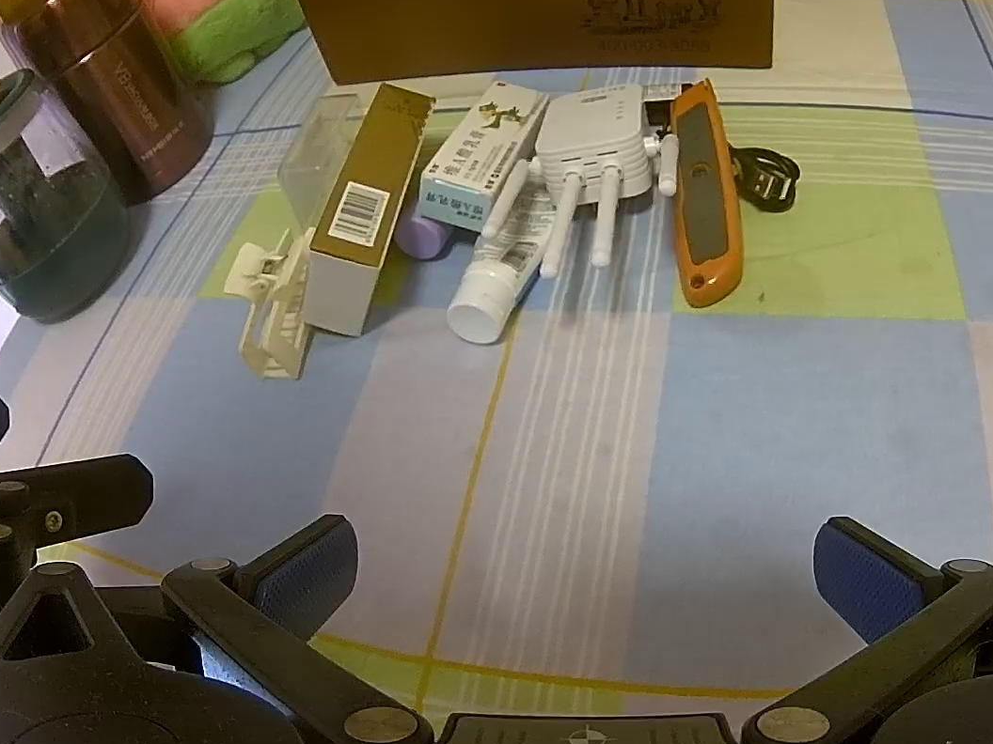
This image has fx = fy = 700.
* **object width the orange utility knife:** 0.031 m
